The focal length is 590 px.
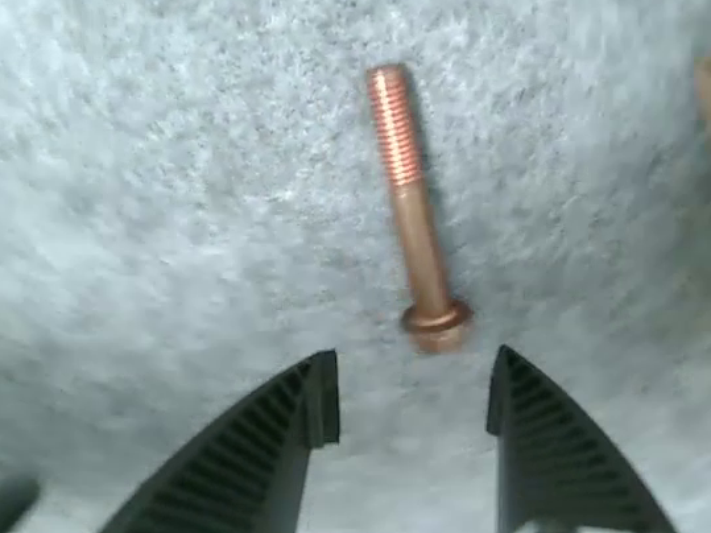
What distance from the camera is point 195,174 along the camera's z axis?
154 millimetres

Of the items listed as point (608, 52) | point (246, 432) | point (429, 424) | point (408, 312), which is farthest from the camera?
point (429, 424)

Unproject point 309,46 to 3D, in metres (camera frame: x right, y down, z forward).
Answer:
(-0.011, -0.051, 0.140)

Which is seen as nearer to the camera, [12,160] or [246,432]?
[246,432]

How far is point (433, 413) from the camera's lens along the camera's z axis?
18.6 centimetres

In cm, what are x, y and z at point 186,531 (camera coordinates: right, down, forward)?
(-2.3, 3.6, 8.2)

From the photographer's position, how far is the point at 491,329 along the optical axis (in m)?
0.172

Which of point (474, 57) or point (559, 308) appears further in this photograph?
point (559, 308)

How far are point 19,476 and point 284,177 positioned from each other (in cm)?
13.8

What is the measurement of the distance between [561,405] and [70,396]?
5.74 inches

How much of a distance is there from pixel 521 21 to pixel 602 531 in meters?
0.109

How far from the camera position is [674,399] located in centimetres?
18.1

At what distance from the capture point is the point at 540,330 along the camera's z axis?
172 millimetres

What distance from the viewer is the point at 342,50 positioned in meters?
0.141

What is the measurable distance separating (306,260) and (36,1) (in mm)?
87

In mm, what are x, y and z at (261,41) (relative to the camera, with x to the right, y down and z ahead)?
(-22, -52, 140)

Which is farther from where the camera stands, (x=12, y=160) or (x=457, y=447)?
(x=457, y=447)

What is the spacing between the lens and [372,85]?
141 mm

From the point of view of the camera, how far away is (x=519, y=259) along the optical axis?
0.162 m

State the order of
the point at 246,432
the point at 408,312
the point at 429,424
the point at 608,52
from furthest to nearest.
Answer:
1. the point at 429,424
2. the point at 408,312
3. the point at 608,52
4. the point at 246,432

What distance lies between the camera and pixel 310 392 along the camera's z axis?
0.114 metres

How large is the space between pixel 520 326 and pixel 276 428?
0.091 metres

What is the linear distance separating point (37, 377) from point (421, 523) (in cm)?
13.2
